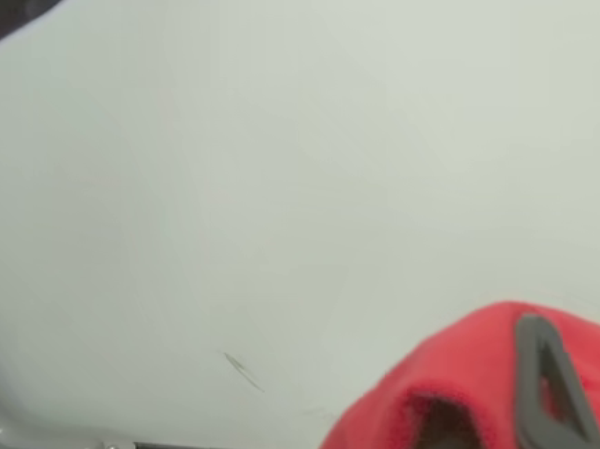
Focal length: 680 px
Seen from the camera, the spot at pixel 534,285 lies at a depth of 23.3 inches.
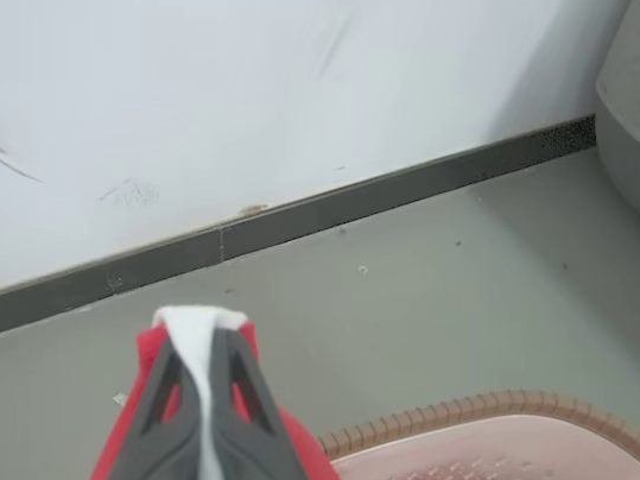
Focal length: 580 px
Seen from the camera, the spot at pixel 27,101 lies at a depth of 14.1 inches.
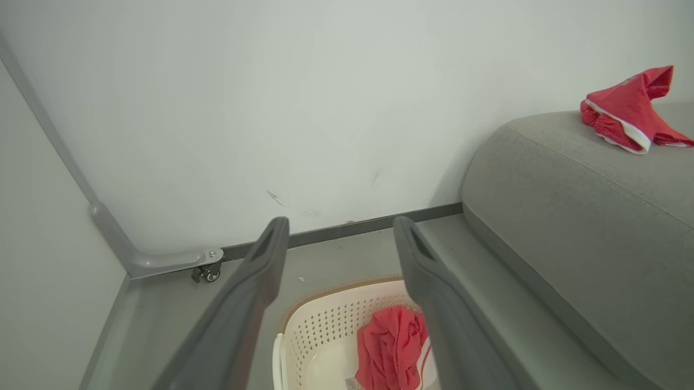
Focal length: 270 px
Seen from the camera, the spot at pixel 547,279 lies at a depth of 20.4 inches.
